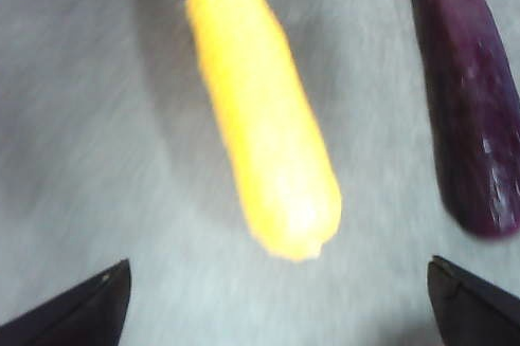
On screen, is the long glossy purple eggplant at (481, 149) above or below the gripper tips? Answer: above
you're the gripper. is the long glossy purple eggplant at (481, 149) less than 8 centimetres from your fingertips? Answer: no
